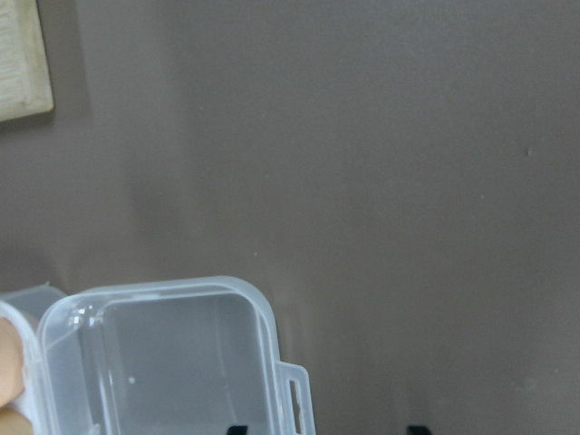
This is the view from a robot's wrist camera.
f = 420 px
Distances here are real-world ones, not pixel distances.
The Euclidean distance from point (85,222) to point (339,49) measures 15 centimetres.
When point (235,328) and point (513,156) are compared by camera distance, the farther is point (235,328).
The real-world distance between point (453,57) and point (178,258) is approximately 15 centimetres.
